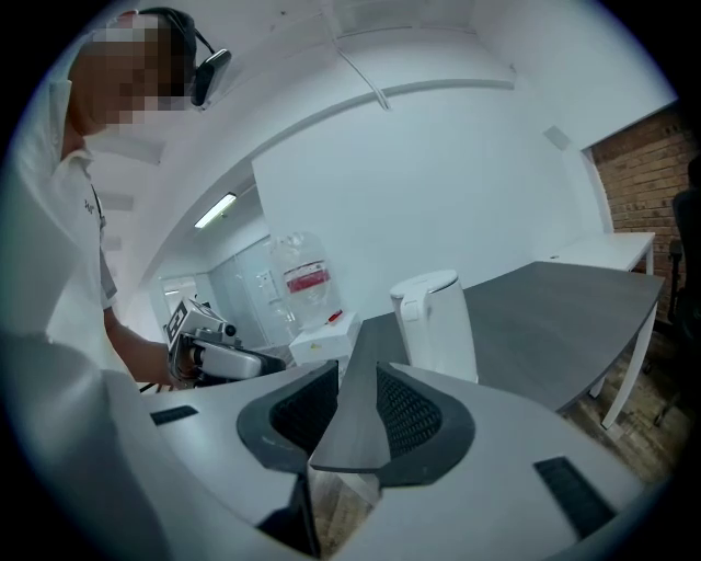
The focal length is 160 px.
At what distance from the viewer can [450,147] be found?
2.465ft

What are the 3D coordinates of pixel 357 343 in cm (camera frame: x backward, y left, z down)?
(-70.7, -2.0, 29.0)

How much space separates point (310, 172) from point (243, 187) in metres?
2.352

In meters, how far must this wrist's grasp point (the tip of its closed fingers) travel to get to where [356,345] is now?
0.632

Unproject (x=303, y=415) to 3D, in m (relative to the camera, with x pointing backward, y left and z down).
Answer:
(-0.071, 0.026, 0.073)

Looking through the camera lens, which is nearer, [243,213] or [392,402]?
[392,402]

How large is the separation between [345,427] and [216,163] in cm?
189.5

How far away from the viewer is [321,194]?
3.041 feet

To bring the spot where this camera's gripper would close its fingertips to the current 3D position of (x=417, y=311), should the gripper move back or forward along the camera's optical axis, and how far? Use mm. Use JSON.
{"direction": "forward", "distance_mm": 92}

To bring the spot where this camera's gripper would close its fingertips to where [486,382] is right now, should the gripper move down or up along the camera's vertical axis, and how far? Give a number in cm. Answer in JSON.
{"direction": "down", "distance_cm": 17.4}

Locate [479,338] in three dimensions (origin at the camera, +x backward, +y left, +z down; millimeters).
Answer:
(-424, -390, 185)

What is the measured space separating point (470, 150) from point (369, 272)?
991mm

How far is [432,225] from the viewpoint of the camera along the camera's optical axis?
0.843 metres

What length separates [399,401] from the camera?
7.7 centimetres

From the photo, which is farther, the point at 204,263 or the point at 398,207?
the point at 204,263

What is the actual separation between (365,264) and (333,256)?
0.193m

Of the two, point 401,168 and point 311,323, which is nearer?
point 311,323

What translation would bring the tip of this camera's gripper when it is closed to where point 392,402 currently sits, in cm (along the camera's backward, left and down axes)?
(2.4, -3.0, 2.0)

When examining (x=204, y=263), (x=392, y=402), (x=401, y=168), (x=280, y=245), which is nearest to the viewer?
(x=392, y=402)

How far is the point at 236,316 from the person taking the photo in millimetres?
3689

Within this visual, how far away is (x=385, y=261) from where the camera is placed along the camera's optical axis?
3.005 ft

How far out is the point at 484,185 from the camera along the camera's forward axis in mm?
748

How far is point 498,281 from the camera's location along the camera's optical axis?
2.451 feet

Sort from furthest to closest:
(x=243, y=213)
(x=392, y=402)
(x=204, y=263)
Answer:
(x=204, y=263) → (x=243, y=213) → (x=392, y=402)

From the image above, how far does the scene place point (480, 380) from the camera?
0.281m

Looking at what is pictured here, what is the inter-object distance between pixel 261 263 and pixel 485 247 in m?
3.766

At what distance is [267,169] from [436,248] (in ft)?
4.033
